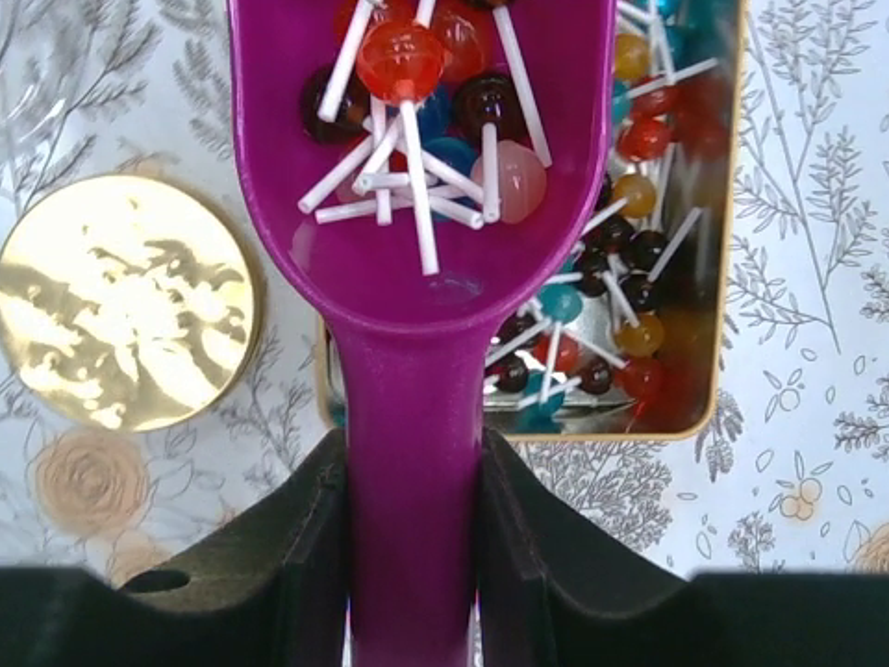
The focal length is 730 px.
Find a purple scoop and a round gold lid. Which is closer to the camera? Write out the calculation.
Purple scoop: at (412, 334), depth ≈ 10.8 cm
Round gold lid: at (128, 299), depth ≈ 23.1 cm
Compare the depths: 10.8 < 23.1
Answer: purple scoop
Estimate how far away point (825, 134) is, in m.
0.253
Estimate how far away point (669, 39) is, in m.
0.227
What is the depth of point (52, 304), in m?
0.229
